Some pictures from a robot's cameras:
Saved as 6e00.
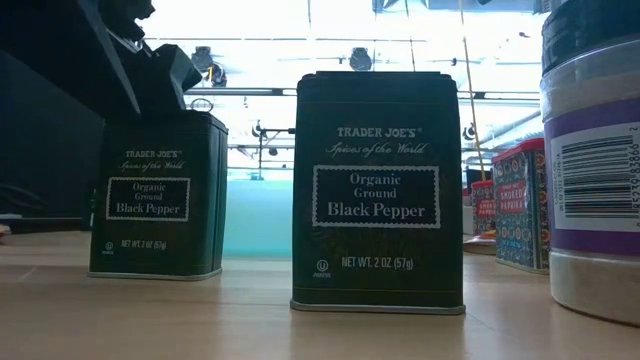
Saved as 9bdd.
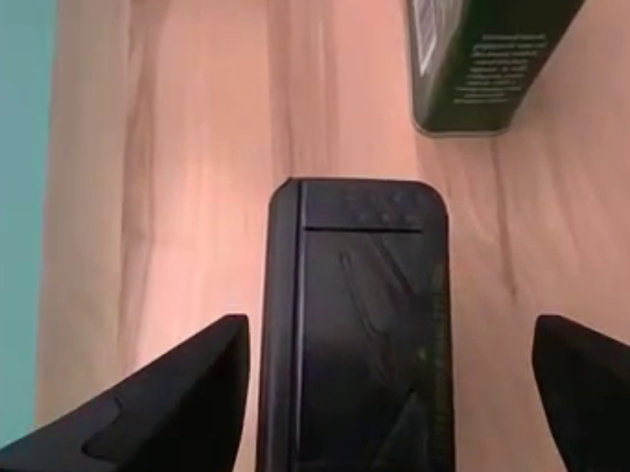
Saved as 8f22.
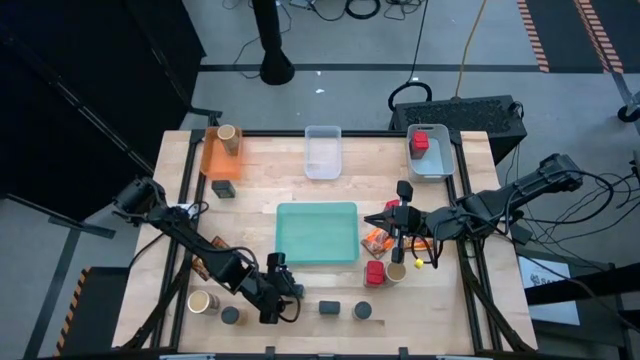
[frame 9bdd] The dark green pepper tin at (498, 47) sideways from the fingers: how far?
Right 1.2 inches
